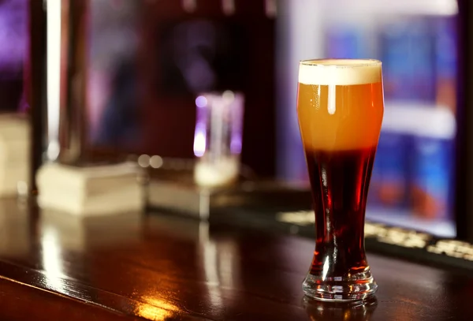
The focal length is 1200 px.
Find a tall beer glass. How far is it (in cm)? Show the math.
Position in the image: (340, 168)
Edges: (340, 59), (340, 300)
Size in the image = 300 - 59 = 241 px
True size ≈ 22.4 cm
Depth = focal length * true size / size in the image = 1200 * 22.4 / 241 = 111.5 cm
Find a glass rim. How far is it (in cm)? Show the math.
Position in the image: (340, 62)
Edges: (299, 62), (381, 62)
Size in the image = 381 - 299 = 82 px
True size ≈ 7.7 cm
Depth = focal length * true size / size in the image = 1200 * 7.7 / 82 = 112.7 cm
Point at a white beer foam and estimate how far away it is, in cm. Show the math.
Position in the image: (340, 72)
Edges: (299, 72), (380, 71)
Size in the image = sqrt((380 - 299)^2 + (72 - 71)^2) = 81 px
True size ≈ 7.4 cm
Depth = focal length * true size / size in the image = 1200 * 7.4 / 81 = 109.6 cm
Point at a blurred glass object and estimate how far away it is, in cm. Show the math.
Position in the image: (218, 138)
Edges: (214, 186), (224, 91)
Size in the image = sqrt((224 - 214)^2 + (186 - 91)^2) = 96 px
True size ≈ 14.7 cm
Depth = focal length * true size / size in the image = 1200 * 14.7 / 96 = 183.8 cm
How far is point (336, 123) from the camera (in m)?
1.100
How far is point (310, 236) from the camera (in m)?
1.424
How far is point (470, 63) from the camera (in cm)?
265.7
